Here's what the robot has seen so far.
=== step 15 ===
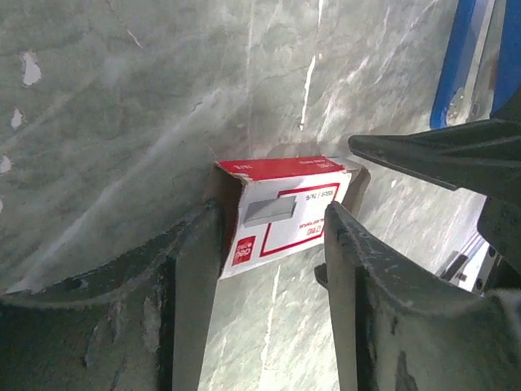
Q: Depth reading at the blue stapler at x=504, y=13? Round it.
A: 0.25 meters
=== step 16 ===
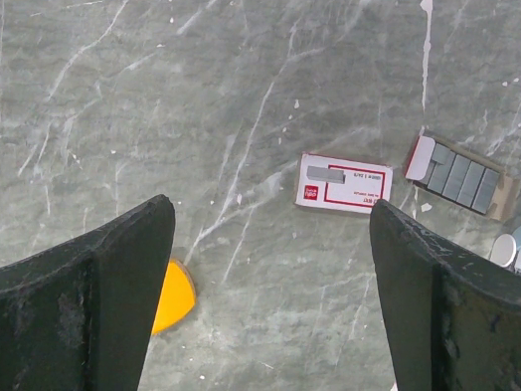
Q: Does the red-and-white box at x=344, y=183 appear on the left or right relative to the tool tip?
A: Right
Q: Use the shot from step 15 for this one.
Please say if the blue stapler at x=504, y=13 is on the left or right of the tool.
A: Right
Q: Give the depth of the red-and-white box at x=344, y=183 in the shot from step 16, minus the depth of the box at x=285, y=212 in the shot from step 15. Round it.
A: 0.15 meters
